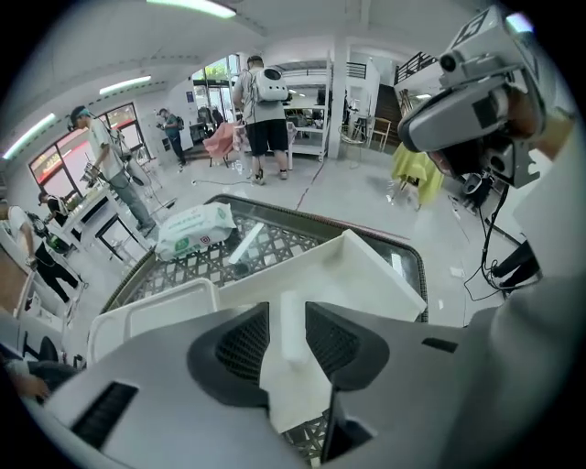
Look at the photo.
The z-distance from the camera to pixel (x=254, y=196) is 5.6 ft.
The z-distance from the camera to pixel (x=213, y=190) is 6.2 ft.
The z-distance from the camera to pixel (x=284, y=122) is 4.6 ft.
